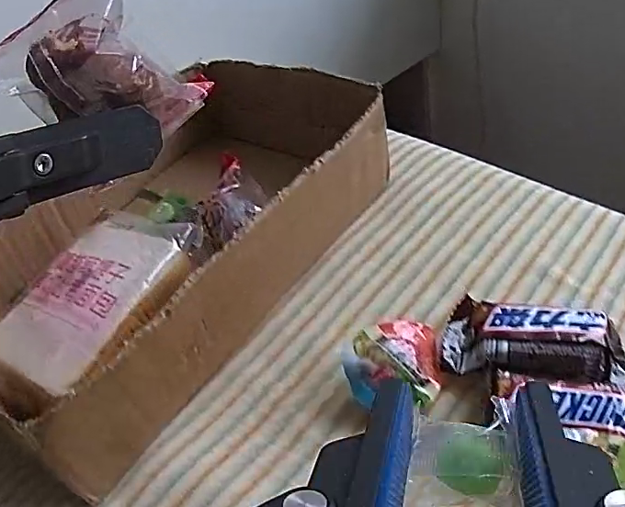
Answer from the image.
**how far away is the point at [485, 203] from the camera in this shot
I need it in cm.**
32.2

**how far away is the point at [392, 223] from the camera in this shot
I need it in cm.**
32.3

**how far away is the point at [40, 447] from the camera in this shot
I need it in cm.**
19.0

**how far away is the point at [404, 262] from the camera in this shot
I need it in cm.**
30.0

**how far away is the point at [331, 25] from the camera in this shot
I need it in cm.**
61.6

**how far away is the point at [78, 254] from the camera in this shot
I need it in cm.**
28.3

